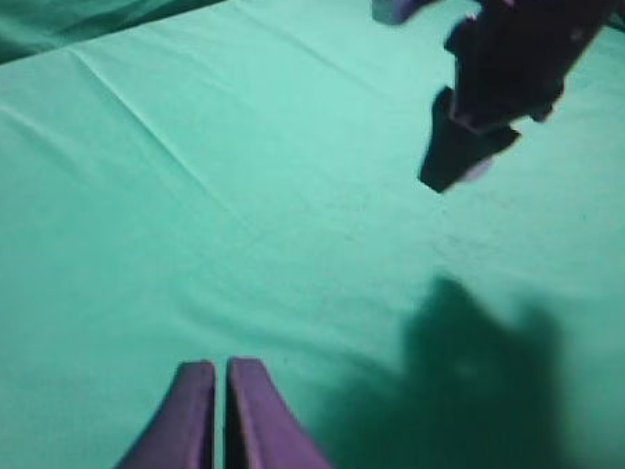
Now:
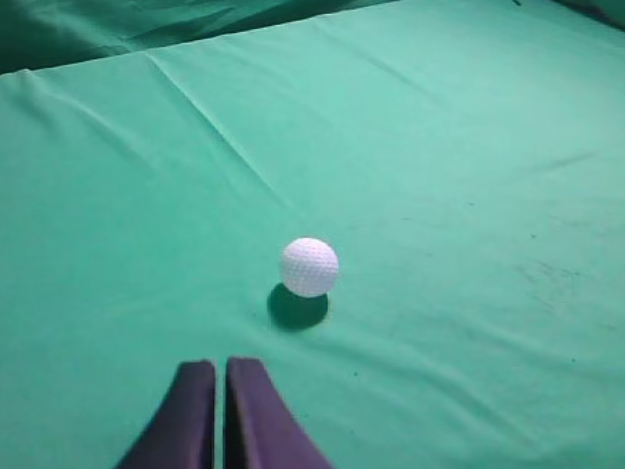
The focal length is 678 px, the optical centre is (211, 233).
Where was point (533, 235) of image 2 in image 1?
[443, 210]
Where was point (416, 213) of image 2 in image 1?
[338, 197]
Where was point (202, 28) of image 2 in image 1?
[125, 17]
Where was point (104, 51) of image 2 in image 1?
[30, 49]
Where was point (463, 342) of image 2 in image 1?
[382, 320]
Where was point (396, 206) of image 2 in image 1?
[319, 192]
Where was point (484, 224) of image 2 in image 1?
[399, 203]
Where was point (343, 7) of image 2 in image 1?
out of view
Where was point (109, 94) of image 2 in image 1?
[38, 97]
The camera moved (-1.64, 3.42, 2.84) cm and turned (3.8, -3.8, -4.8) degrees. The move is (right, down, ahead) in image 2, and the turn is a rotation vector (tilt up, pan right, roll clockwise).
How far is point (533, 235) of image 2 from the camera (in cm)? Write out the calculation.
Same point in image 1: (443, 210)
Lens distortion: small
With the camera's turn undone = (443, 210) rotated by (-3.8, 3.8, 4.8) degrees = (494, 277)
Shift in y = 277 - 235 = 42 px
Pixels from centre = 277 - 233 = 44 px
Depth = (focal length * move down - pixels from centre * move ahead) / shift = (678 * 3.42 - 44 * 2.84) / 42 = (2318.76 - 124.96) / 42 = 2193.8 / 42 = 52.2 cm
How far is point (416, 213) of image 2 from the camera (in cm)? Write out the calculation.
Same point in image 1: (338, 197)
Lens distortion: small
With the camera's turn undone = (338, 197) rotated by (-3.8, 3.8, 4.8) degrees = (386, 255)
Shift in y = 255 - 213 = 42 px
Pixels from centre = 255 - 233 = 22 px
Depth = (focal length * move down - pixels from centre * move ahead) / shift = (678 * 3.42 - 22 * 2.84) / 42 = (2318.76 - 62.48) / 42 = 2256.28 / 42 = 53.7 cm
